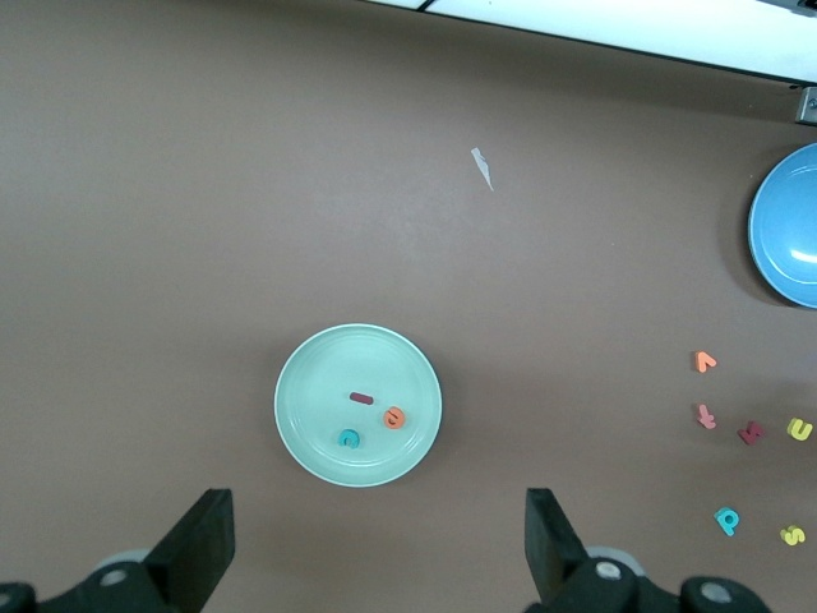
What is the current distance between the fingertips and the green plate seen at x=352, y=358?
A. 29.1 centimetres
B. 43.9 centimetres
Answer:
B.
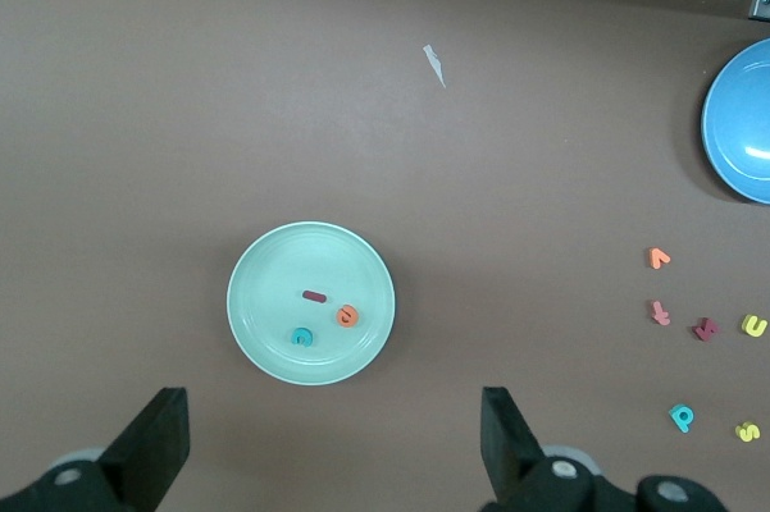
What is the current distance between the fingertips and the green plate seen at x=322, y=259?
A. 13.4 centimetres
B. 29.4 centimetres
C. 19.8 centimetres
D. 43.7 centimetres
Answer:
D.
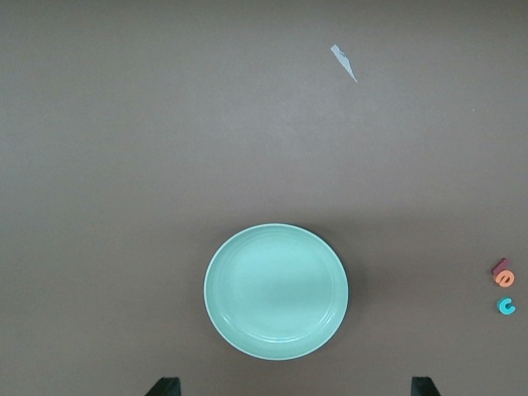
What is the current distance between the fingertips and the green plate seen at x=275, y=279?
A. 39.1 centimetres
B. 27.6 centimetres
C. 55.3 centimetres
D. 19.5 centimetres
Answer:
A.
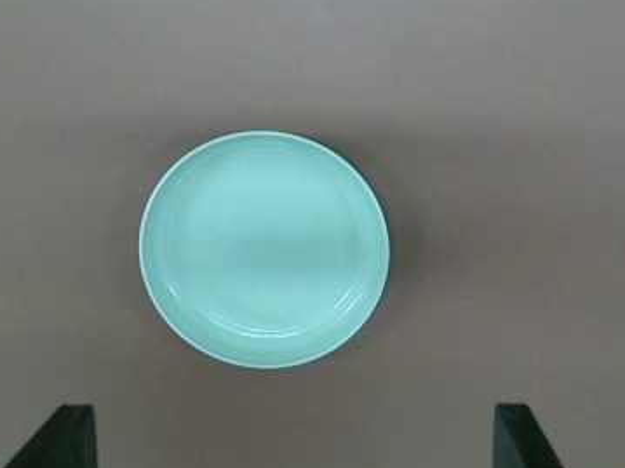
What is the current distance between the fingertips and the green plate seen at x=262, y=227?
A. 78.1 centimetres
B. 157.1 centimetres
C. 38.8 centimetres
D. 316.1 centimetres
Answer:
C.
